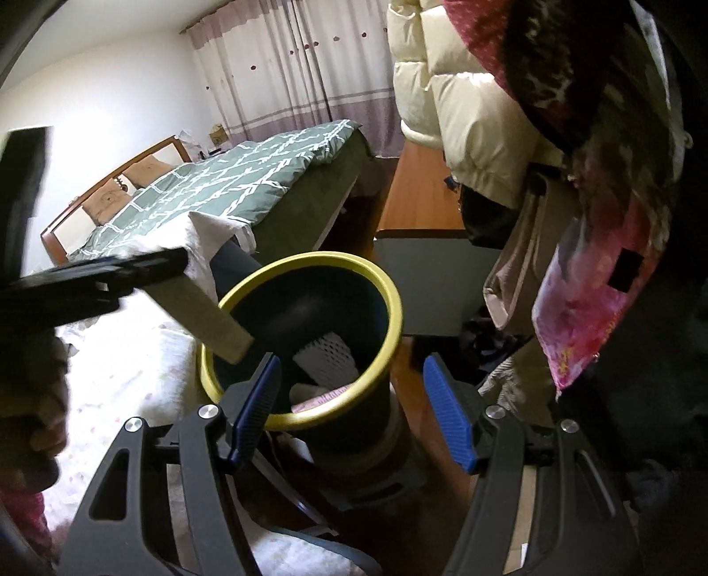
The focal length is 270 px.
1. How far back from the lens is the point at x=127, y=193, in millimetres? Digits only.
1817
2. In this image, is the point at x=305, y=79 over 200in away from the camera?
No.
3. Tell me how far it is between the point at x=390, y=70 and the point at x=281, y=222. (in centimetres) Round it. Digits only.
227
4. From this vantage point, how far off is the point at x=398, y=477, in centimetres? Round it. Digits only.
46
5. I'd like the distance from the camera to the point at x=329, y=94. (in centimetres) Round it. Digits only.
235
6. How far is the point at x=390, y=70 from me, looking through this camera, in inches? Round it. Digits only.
80
